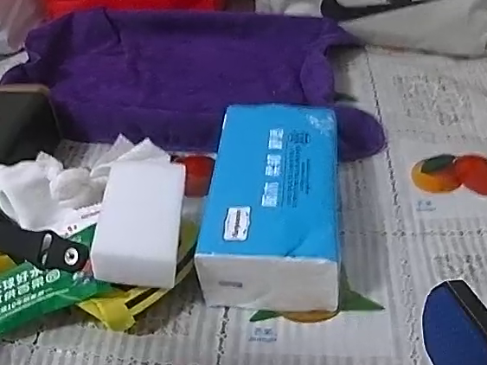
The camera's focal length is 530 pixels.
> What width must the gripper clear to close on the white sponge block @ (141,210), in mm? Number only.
51
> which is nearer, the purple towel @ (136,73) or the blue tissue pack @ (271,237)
blue tissue pack
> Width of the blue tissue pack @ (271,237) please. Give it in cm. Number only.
8.6
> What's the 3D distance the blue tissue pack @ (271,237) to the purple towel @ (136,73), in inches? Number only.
12.8
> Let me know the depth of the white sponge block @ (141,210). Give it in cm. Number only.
33.1
